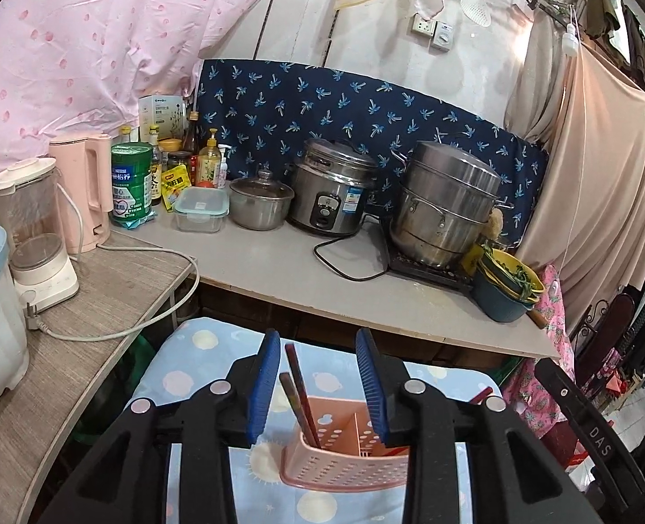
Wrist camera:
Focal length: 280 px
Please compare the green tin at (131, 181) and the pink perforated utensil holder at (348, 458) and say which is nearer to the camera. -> The pink perforated utensil holder, by the look of it.
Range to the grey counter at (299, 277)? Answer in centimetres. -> I'd estimate 61.8 centimetres.
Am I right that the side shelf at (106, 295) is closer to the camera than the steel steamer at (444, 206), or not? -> yes
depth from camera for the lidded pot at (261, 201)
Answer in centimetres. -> 71.3 centimetres from the camera.
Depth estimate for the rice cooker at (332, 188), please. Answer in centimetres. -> Roughly 73.9 centimetres from the viewpoint.
